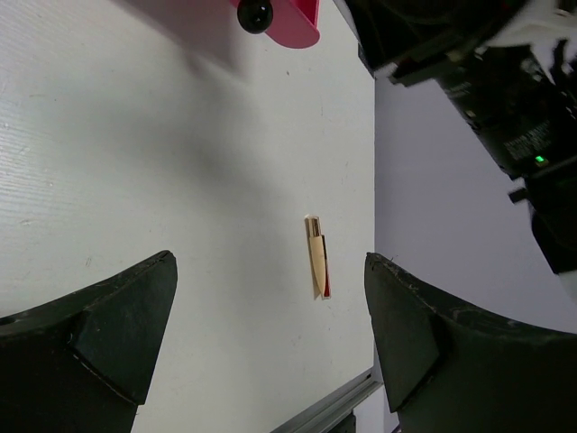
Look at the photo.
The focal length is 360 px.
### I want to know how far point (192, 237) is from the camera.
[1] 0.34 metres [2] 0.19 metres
1

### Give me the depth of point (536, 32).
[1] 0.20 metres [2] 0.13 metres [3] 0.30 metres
1

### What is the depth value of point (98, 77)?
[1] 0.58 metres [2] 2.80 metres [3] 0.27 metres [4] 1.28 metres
3

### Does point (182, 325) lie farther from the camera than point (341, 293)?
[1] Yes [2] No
2

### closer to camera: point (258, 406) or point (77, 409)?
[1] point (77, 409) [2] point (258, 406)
1

